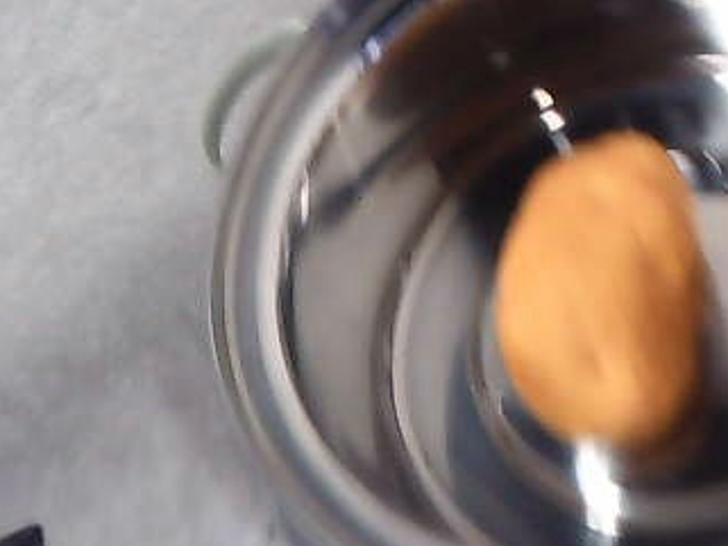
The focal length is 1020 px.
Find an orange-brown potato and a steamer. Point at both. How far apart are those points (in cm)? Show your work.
Orange-brown potato: at (599, 293), depth ≈ 28.4 cm
Steamer: at (282, 384), depth ≈ 29.3 cm
Gap in the image plane ≈ 9.3 cm
Depth gap = 29.3 - 28.4 = 0.9 cm
Straight-line distance = sqrt(gap in the image plane^2 + depth gap^2) = sqrt(9.3^2 + 0.9^2) = 9.3 cm
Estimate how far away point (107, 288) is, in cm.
50.6
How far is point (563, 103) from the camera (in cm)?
35.7
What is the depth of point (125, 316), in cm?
49.5
